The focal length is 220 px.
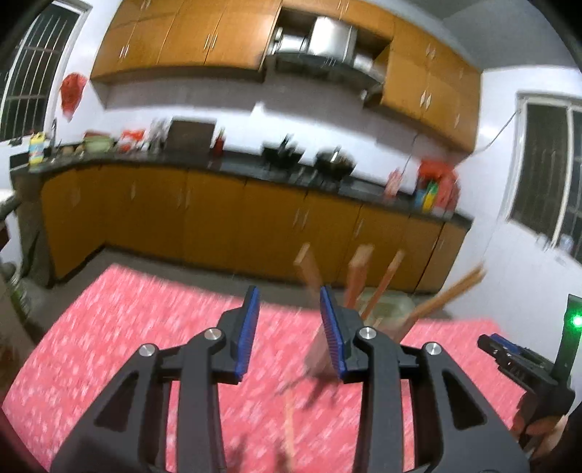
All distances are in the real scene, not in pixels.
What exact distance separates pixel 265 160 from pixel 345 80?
930mm

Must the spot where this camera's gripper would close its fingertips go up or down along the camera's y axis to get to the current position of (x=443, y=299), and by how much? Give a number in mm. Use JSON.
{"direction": "down", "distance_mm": 47}

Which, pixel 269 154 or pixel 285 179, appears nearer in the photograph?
pixel 285 179

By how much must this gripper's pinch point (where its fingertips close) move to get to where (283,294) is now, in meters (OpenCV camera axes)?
(-0.046, 0.361, 1.387)

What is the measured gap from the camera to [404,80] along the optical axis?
1255 millimetres

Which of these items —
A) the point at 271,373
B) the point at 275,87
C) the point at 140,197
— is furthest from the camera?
the point at 275,87

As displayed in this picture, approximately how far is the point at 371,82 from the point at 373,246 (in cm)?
122.9

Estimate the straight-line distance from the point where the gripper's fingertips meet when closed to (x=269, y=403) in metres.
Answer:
0.236

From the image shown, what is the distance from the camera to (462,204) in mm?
1668

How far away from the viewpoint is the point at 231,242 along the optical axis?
1446mm

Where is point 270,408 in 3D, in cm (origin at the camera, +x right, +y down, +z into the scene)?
(-2.8, 23.8, 24.3)

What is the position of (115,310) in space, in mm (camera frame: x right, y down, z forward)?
(-326, 137, 306)

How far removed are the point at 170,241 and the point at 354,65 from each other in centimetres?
177.7

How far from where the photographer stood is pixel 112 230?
1.322 m

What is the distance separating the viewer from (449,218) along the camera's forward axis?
160.0 cm

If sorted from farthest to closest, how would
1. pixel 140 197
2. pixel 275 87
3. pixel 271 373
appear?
pixel 275 87, pixel 140 197, pixel 271 373

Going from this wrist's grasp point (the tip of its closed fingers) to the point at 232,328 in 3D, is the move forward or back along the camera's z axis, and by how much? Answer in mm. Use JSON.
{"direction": "back", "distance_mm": 46}

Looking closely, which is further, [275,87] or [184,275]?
[275,87]

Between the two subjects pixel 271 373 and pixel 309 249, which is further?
pixel 309 249

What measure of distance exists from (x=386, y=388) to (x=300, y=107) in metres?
1.958

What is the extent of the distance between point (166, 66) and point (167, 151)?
73.3 cm

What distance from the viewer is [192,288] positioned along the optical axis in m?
1.332

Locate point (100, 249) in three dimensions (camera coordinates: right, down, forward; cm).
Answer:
(-156.9, 9.9, 134.8)

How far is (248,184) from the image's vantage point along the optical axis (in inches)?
51.51

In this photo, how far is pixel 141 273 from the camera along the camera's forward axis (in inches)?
51.25

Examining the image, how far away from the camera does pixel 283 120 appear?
1680 millimetres

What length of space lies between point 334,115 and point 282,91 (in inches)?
19.13
